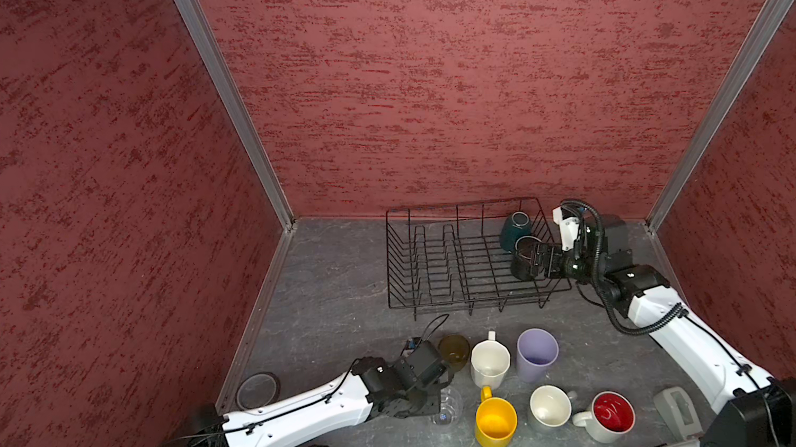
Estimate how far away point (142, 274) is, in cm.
69.0
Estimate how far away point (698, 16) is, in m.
0.82
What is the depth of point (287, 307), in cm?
103.6
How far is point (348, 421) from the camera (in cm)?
54.2
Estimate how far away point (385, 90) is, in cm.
93.7
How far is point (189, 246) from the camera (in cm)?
81.5
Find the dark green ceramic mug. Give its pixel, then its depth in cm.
(519, 225), 105.0 cm
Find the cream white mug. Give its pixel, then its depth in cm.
(549, 407), 84.3 cm
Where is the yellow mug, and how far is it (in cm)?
(496, 419), 83.3 cm
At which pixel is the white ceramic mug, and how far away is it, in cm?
(489, 358), 87.7 cm
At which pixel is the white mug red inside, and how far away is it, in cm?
(611, 416), 83.6 cm
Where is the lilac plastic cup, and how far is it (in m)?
(537, 348), 0.851 m
